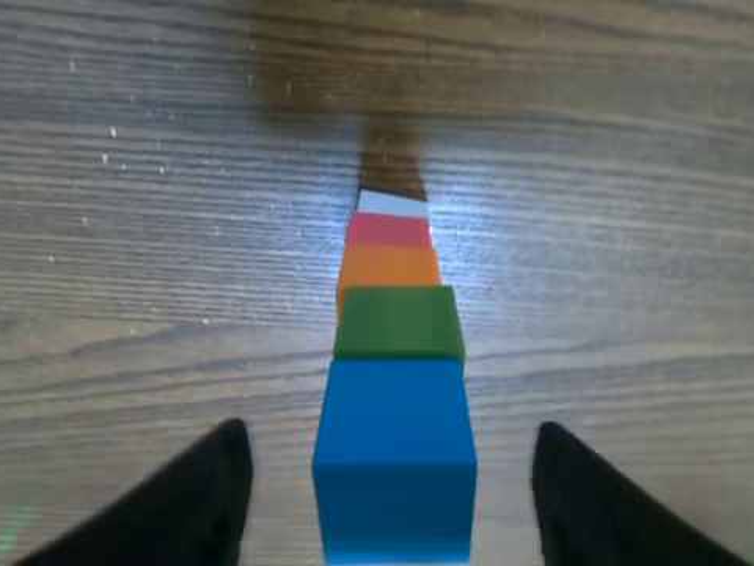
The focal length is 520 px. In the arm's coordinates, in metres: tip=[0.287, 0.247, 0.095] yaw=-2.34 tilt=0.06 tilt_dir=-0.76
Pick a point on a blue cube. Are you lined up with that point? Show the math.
Blue cube: at (395, 458)
Going straight down, the gripper lands at: (393, 446)
Offset right in the picture: about 0.000 m
Offset up in the picture: about 0.007 m (measured parallel to the ground, though from here the point appears below the landing spot)
Picture right, in the arm's axes = (cos(yaw), sin(yaw)) = (cos(-2.34), sin(-2.34)) = (-0.696, -0.718)
Picture up, in the arm's axes = (-sin(yaw), cos(yaw)) = (0.718, -0.696)
Move = offset right * picture right + offset up * picture up = 0.000 * (-0.696, -0.718) + 0.007 * (0.718, -0.696) = (0.005, -0.005) m
Goal = tip + move = (0.287, 0.247) + (0.005, -0.005) = (0.292, 0.242) m
Length of the move = sqrt(0.005^2 + (-0.005)^2) = 0.007 m
Lined up (within 0.02 m)? 0.007 < 0.02, so yes
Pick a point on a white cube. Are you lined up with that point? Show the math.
White cube: at (395, 205)
Going straight down, the gripper lands at: (393, 446)
Offset right in the picture: about -0.002 m
Offset up in the picture: about 0.018 m
Picture right, in the arm's axes = (cos(yaw), sin(yaw)) = (cos(-2.34), sin(-2.34)) = (-0.696, -0.718)
Picture up, in the arm's axes = (-sin(yaw), cos(yaw)) = (0.718, -0.696)
Move = offset right * picture right + offset up * picture up = -0.002 * (-0.696, -0.718) + 0.018 * (0.718, -0.696) = (0.014, -0.011) m
Goal = tip + move = (0.287, 0.247) + (0.014, -0.011) = (0.301, 0.236) m
Length of the move = sqrt(0.014^2 + (-0.011)^2) = 0.018 m
Lined up (within 0.02 m)? 0.018 < 0.02, so yes
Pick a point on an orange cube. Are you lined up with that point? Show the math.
Orange cube: at (391, 268)
Going straight down, the gripper lands at: (393, 446)
Offset right in the picture: about -0.001 m
Offset up in the picture: about 0.016 m
Picture right, in the arm's axes = (cos(yaw), sin(yaw)) = (cos(-2.34), sin(-2.34)) = (-0.696, -0.718)
Picture up, in the arm's axes = (-sin(yaw), cos(yaw)) = (0.718, -0.696)
Move = offset right * picture right + offset up * picture up = -0.001 * (-0.696, -0.718) + 0.016 * (0.718, -0.696) = (0.012, -0.010) m
Goal = tip + move = (0.287, 0.247) + (0.012, -0.010) = (0.299, 0.237) m
Length of the move = sqrt(0.012^2 + (-0.010)^2) = 0.016 m
Lined up (within 0.02 m)? 0.016 < 0.02, so yes
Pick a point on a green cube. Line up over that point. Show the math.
Green cube: at (398, 324)
Going straight down, the gripper lands at: (393, 446)
Offset right in the picture: about 0.000 m
Offset up in the picture: about 0.014 m
Picture right, in the arm's axes = (cos(yaw), sin(yaw)) = (cos(-2.34), sin(-2.34)) = (-0.696, -0.718)
Picture up, in the arm's axes = (-sin(yaw), cos(yaw)) = (0.718, -0.696)
Move = offset right * picture right + offset up * picture up = 0.000 * (-0.696, -0.718) + 0.014 * (0.718, -0.696) = (0.010, -0.010) m
Goal = tip + move = (0.287, 0.247) + (0.010, -0.010) = (0.297, 0.237) m
Length of the move = sqrt(0.010^2 + (-0.010)^2) = 0.014 m
Lined up to begin with (within 0.02 m)? 0.014 < 0.02, so yes
